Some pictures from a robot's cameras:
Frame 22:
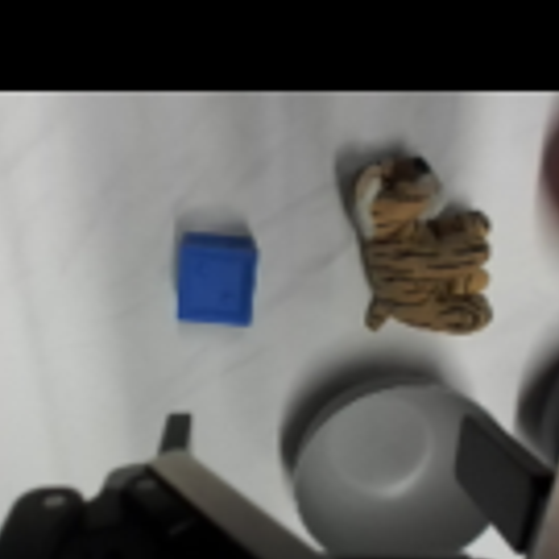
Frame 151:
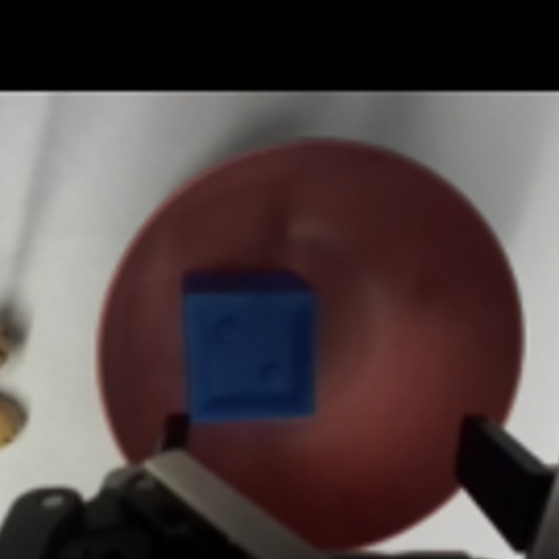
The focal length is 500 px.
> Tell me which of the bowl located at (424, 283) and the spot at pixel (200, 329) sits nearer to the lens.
spot at pixel (200, 329)
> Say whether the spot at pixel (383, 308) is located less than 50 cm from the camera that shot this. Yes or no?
yes
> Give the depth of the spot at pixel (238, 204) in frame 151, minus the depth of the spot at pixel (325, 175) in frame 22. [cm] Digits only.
-17.8
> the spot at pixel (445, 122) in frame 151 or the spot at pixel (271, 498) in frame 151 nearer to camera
spot at pixel (271, 498) in frame 151
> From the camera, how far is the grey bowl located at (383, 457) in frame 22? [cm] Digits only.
45.6
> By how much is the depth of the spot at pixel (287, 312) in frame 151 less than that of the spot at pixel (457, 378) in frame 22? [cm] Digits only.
25.4
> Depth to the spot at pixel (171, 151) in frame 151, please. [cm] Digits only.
25.2
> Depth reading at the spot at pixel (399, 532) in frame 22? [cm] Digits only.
44.8
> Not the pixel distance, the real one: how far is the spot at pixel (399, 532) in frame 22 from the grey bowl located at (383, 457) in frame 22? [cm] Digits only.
7.1
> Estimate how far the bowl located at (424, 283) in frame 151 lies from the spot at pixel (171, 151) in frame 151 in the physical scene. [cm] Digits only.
13.7
